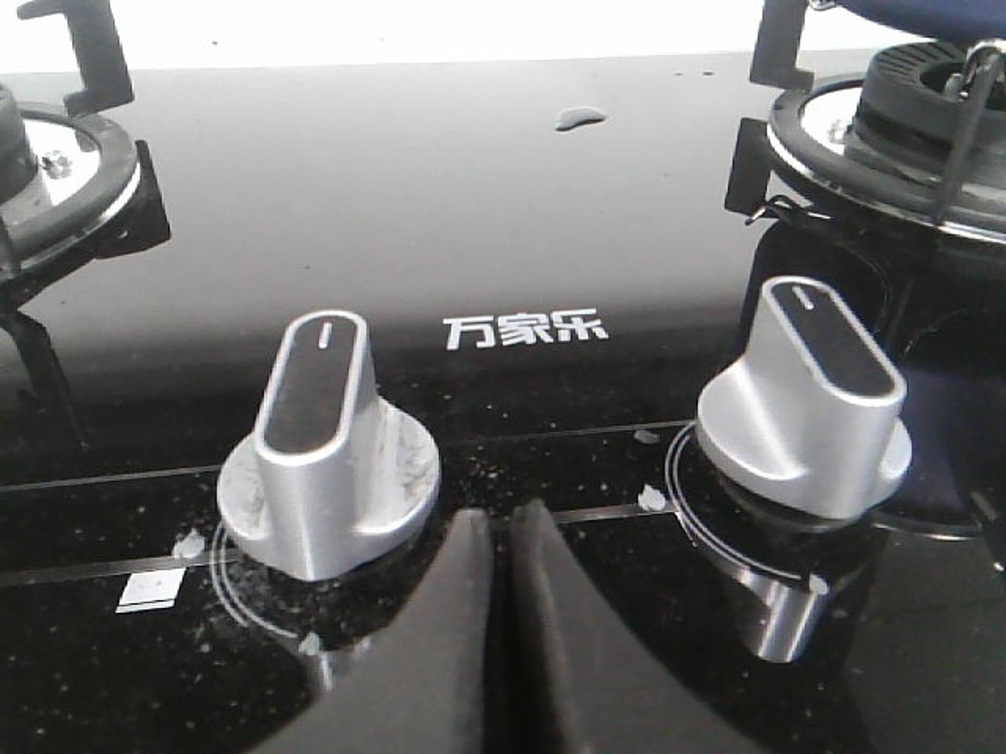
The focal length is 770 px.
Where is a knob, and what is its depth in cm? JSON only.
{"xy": [330, 483], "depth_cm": 12.9}
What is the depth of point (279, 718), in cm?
13.6
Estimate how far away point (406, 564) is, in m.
0.161
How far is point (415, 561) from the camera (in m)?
0.163
